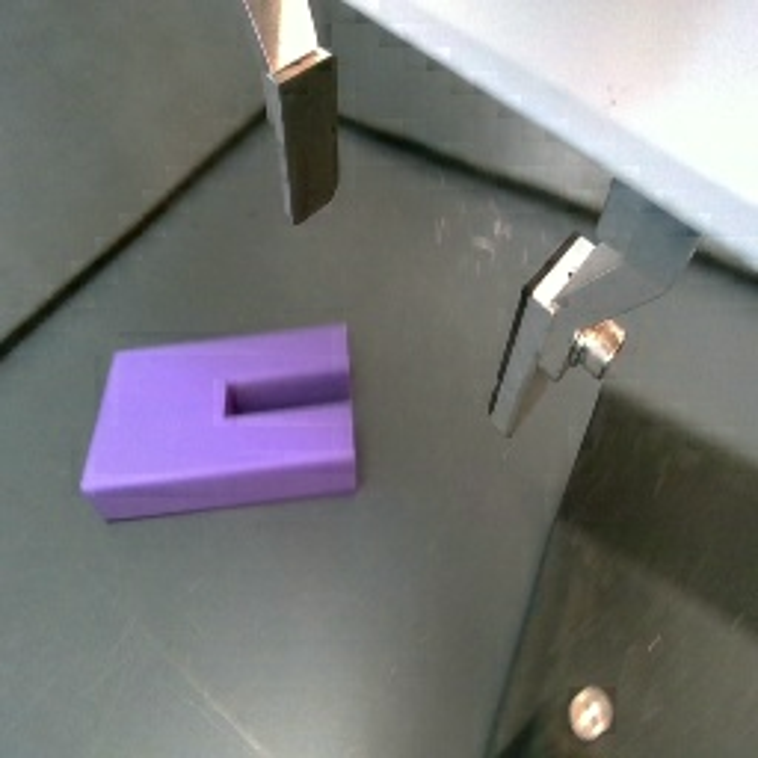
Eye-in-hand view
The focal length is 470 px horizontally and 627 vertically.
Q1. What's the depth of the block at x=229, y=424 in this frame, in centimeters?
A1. approximately 17.8 centimeters

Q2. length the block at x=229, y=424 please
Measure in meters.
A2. approximately 0.100 meters

